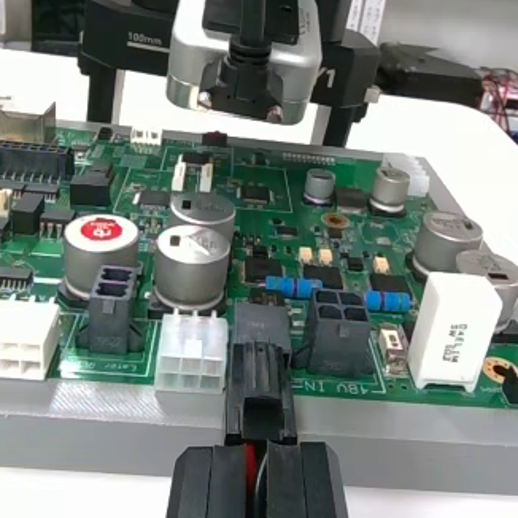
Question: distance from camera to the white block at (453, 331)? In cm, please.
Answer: The camera is 12.4cm from the white block at (453, 331).

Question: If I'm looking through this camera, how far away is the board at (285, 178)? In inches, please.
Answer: Roughly 9.0in.

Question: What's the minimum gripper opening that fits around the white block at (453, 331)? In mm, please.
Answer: Roughly 15mm.

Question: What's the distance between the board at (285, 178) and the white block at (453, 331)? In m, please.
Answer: Looks like 0.114m.

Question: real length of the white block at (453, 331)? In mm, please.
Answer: Estimated 23mm.

